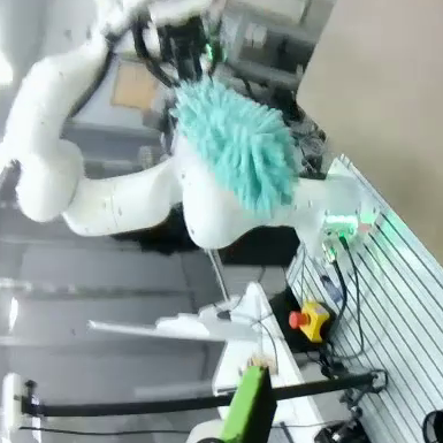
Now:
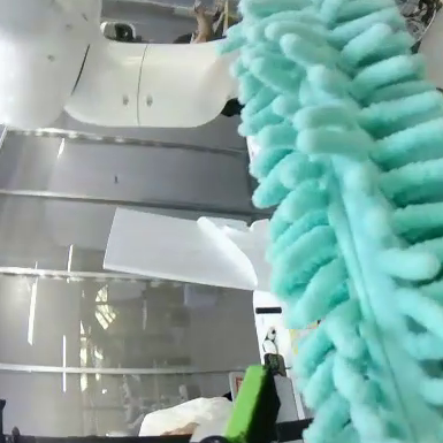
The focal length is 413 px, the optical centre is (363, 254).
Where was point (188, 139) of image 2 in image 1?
[134, 286]
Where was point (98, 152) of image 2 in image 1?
[53, 307]
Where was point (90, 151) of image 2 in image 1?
[45, 306]
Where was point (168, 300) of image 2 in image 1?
[142, 438]
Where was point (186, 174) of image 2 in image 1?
[138, 318]
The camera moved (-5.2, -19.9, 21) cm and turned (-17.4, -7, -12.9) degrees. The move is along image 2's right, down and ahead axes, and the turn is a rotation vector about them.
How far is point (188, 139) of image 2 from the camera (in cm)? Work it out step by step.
In image 1: (134, 286)
Lens distortion: too large to triangulate
Depth by eye ≈ 364.4 cm
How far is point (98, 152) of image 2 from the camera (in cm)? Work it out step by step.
In image 1: (53, 307)
Lens distortion: too large to triangulate
Depth by eye ≈ 312.7 cm
